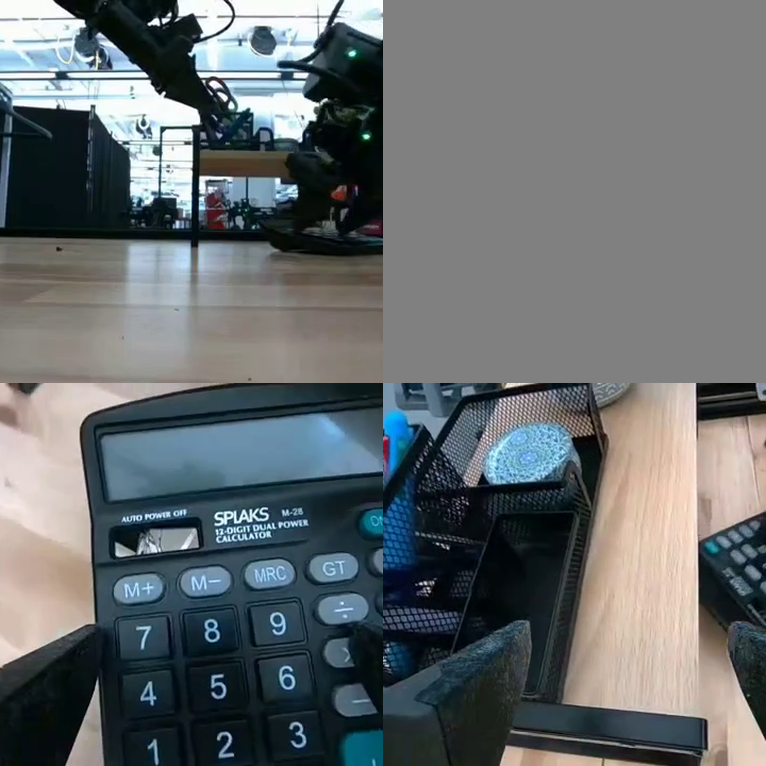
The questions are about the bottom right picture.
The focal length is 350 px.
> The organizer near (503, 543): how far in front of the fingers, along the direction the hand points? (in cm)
11.4
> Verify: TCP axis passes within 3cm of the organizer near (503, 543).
no
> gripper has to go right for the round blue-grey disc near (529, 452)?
no
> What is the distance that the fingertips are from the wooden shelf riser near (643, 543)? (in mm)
116
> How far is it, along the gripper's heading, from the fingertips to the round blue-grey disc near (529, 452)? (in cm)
14.0
